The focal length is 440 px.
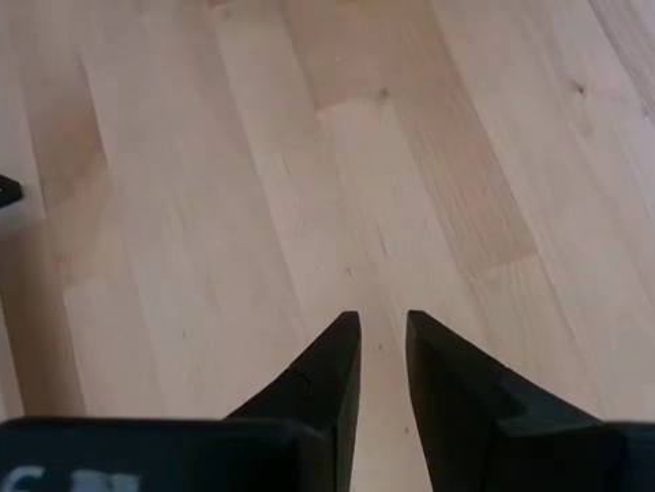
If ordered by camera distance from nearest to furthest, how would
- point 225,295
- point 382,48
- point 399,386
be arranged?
1. point 399,386
2. point 225,295
3. point 382,48

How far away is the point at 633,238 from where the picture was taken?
0.808 ft

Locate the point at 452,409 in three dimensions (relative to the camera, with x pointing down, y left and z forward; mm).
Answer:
(27, -21, 72)

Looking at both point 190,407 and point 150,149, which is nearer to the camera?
point 190,407

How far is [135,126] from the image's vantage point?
0.295 metres

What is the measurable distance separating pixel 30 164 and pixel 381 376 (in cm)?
26.6

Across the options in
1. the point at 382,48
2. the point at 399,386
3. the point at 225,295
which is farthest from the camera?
the point at 382,48

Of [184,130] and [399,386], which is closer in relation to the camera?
[399,386]

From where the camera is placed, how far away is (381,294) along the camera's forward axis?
10.09 inches

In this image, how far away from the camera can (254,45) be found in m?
0.297

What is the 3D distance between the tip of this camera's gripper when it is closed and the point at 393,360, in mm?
148

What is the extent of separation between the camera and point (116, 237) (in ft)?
0.923

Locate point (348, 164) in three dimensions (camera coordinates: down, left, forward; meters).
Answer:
(-0.050, -0.013, 0.274)

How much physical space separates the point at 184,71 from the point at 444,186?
0.188 metres

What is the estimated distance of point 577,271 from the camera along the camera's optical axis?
246 mm

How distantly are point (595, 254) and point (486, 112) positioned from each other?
0.106 m

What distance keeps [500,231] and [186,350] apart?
0.197 m

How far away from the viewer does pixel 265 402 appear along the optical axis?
2.47 inches

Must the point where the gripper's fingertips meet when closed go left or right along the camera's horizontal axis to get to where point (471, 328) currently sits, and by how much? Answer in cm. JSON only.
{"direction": "right", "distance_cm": 6.8}

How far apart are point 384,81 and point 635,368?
0.222m

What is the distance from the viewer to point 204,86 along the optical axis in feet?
0.969

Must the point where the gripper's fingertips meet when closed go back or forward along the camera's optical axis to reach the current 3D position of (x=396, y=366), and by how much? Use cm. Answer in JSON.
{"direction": "forward", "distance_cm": 13.9}

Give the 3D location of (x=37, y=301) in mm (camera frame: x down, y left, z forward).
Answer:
(35, 181, 279)

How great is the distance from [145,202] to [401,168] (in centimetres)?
16.3

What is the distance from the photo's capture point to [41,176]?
0.296 metres

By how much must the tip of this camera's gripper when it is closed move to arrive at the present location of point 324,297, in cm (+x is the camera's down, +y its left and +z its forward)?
(1.0, 1.5, 15.1)

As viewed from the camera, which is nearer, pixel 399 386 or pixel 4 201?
pixel 399 386
